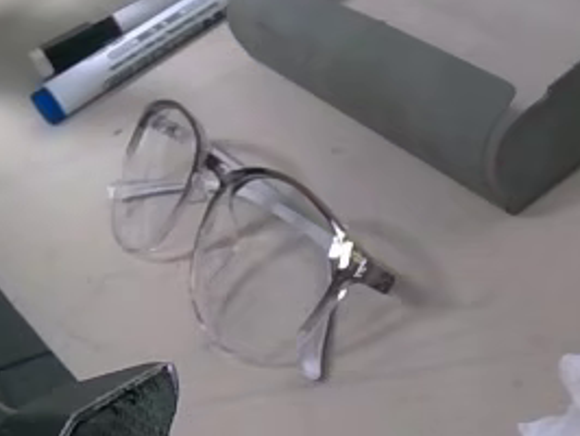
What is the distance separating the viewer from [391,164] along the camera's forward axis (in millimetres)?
257

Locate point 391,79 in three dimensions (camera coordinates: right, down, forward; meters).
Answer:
(0.029, -0.038, 0.241)

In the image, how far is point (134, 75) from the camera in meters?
0.375

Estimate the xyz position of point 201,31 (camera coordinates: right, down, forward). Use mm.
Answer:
(-35, -78, 383)

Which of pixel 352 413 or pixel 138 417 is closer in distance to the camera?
pixel 138 417

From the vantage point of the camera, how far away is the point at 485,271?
0.210 m

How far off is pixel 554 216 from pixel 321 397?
7.4cm

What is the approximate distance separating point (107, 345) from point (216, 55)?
0.494 ft

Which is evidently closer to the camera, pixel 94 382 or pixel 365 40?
pixel 94 382

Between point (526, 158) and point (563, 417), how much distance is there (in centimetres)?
7.4

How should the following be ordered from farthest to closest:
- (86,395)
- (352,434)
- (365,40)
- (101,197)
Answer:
(101,197)
(365,40)
(352,434)
(86,395)

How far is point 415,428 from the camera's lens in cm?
18.4

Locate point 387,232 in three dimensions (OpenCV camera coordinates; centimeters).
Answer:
(2.7, 0.4, 23.6)

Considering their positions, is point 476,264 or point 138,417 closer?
point 138,417

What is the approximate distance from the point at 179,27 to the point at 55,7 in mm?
121

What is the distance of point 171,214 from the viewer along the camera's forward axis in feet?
0.938

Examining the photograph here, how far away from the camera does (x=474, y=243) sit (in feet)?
0.717

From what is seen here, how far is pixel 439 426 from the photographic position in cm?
18.2

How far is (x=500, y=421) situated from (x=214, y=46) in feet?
0.770

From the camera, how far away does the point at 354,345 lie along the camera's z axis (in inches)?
8.28

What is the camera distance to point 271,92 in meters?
0.319

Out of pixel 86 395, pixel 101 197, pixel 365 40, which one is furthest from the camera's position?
pixel 101 197
